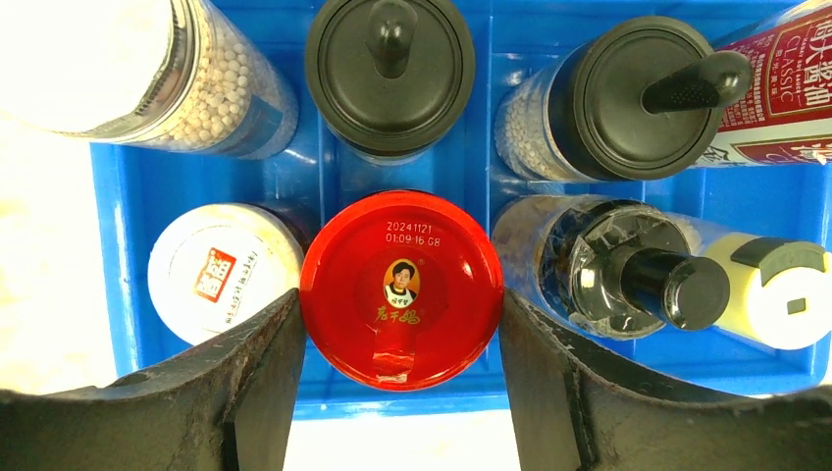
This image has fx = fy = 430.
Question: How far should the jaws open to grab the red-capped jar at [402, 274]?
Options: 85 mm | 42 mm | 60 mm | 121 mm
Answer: 60 mm

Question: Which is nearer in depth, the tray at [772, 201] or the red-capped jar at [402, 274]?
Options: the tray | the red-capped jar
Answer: the red-capped jar

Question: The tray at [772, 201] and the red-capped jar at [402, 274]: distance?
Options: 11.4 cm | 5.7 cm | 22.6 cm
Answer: 22.6 cm

